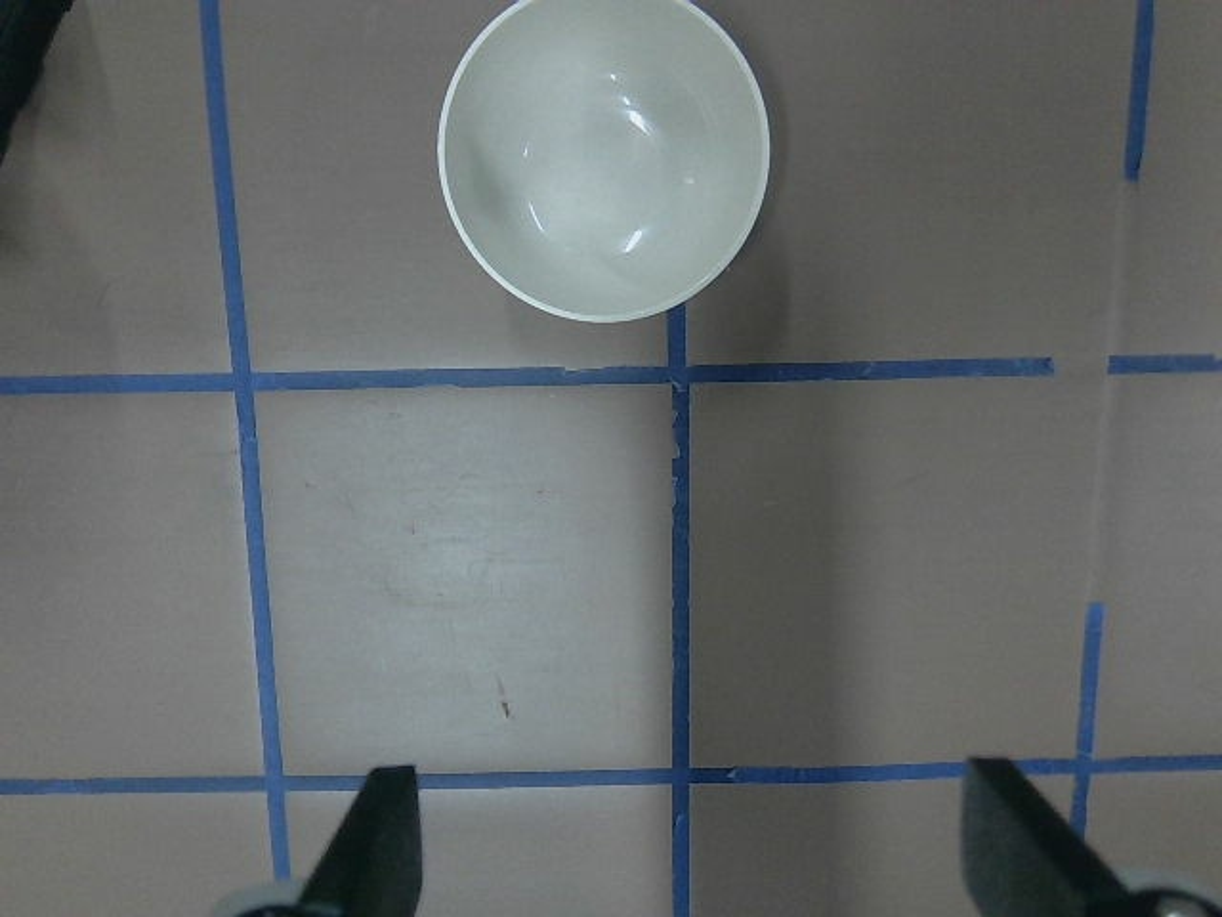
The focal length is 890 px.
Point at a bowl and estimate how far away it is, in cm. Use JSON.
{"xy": [604, 132], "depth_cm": 46.5}
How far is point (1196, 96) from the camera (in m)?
0.464
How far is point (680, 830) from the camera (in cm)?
53.2
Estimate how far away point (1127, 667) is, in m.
0.518
